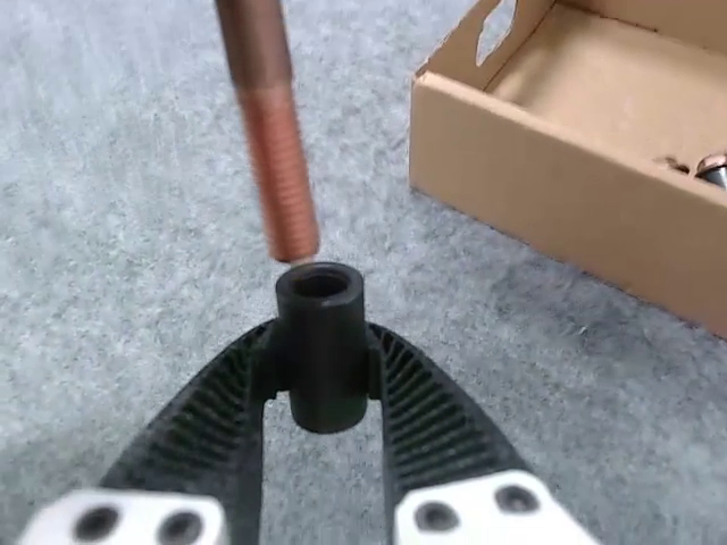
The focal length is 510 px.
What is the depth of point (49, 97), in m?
0.297
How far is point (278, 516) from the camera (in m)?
0.176
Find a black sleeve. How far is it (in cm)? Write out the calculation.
Position in the image: (323, 351)
Opposite edges: (316, 262), (316, 433)
Apparent span = 433 - 262 = 171 px
Actual span ≈ 4.1 cm
Distance = focal length × actual span / apparent span = 510 × 4.1 / 171 = 12.2 cm
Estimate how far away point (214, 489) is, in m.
0.082
